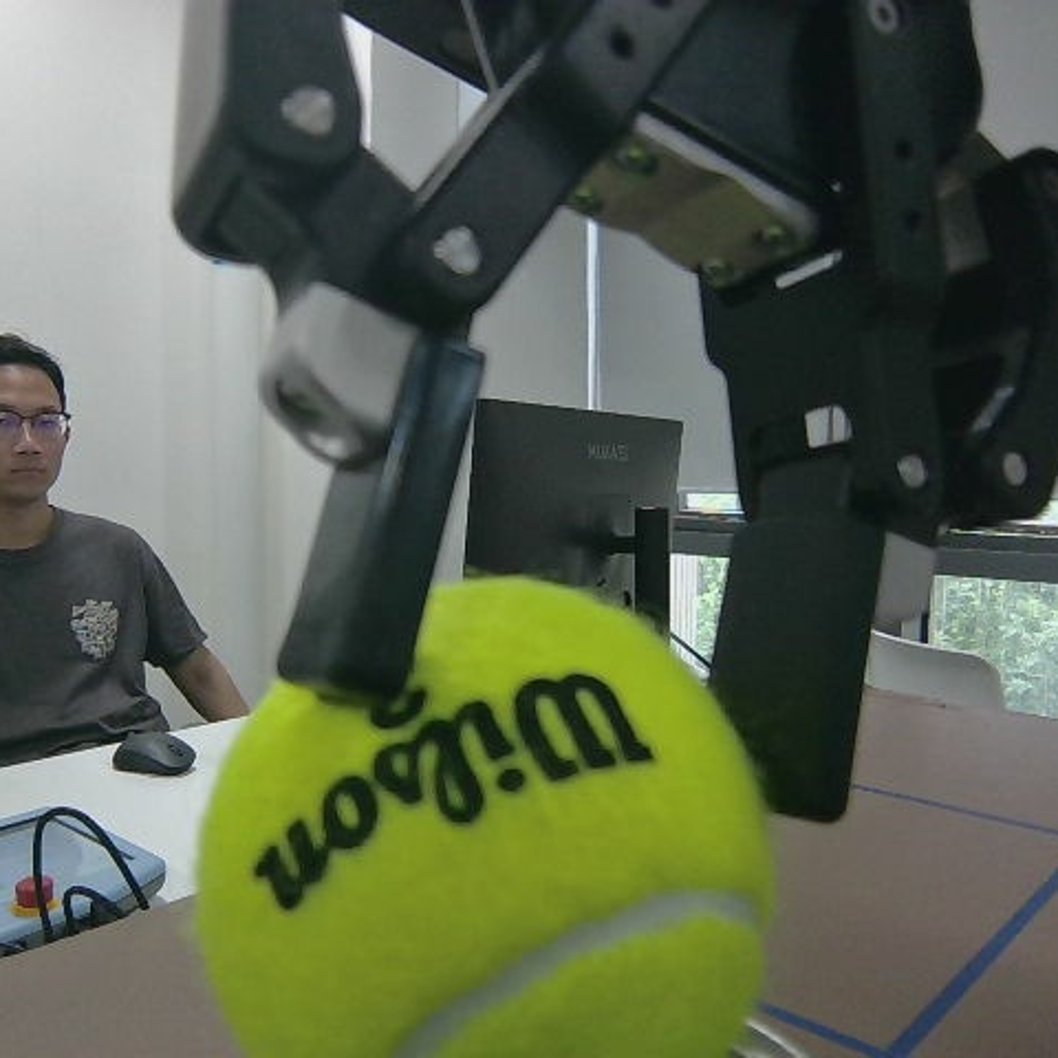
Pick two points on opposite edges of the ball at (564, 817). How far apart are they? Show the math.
Actual size ~ 5.7 cm
Opposite edges: (206, 817), (763, 817)
Apparent size = 763 - 206 = 557 px
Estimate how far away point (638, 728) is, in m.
0.10
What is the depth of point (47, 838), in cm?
95.4
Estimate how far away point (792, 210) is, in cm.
12.9
